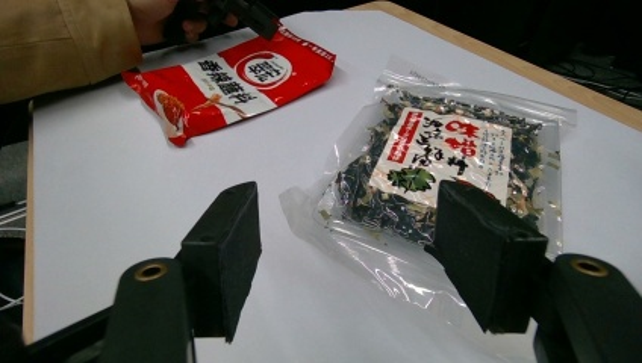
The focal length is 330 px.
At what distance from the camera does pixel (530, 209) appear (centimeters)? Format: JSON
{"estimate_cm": 23.7}
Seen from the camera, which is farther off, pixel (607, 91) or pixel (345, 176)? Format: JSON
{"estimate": "pixel (607, 91)"}
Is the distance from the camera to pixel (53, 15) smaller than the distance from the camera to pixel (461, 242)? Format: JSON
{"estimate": false}
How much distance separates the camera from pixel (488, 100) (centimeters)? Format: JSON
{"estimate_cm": 32.9}
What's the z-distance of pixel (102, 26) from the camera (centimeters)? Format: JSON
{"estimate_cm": 36.3}
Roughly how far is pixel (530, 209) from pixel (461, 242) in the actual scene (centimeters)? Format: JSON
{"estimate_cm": 19.0}
